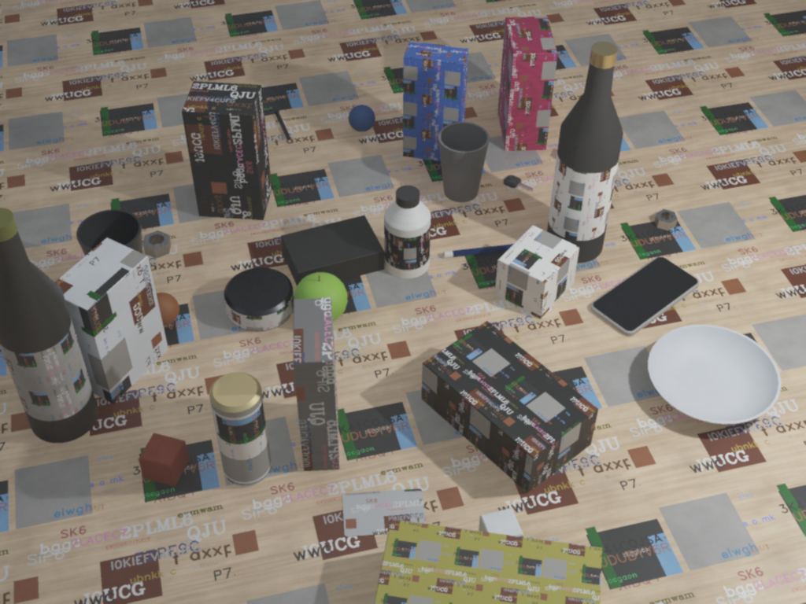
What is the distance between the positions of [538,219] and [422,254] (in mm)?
198

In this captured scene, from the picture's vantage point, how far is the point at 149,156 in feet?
5.270

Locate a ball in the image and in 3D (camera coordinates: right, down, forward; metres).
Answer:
(361, 118), at (-0.060, -0.268, 1.620)

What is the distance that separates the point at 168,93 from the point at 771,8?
1.027 m

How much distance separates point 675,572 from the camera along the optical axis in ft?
3.711

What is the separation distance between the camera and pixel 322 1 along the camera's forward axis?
190.7cm

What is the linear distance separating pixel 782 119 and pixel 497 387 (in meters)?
0.753

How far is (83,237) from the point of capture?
1365 mm

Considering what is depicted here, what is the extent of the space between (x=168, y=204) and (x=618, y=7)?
2.839ft

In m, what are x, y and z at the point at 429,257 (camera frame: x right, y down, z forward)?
(0.034, -0.058, 1.437)

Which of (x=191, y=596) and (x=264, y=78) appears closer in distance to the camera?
(x=191, y=596)

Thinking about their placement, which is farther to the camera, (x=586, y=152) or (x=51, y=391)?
(x=586, y=152)

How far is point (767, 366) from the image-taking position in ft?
4.256

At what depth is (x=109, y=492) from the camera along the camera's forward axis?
3.926ft

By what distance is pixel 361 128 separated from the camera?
1.629m

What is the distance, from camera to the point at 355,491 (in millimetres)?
1199

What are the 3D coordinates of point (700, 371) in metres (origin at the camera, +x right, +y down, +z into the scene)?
(0.352, 0.083, 1.316)
